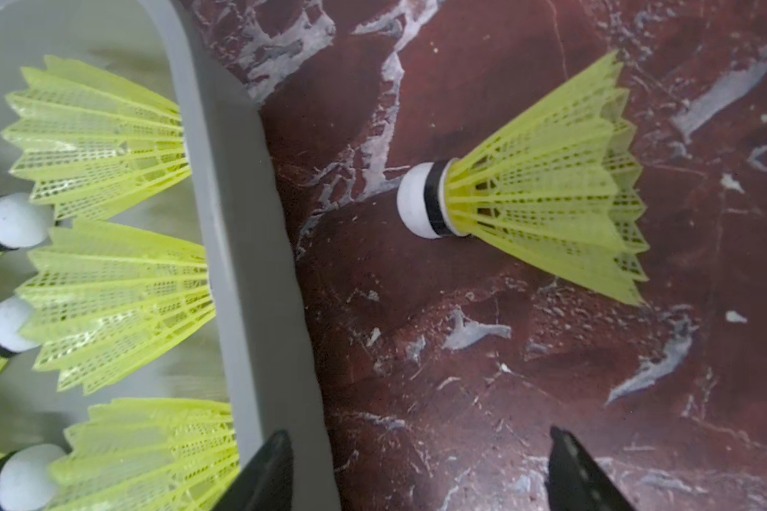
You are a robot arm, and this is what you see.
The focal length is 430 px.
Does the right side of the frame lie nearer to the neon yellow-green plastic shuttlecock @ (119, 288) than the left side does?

no

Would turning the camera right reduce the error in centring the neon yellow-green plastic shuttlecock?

no

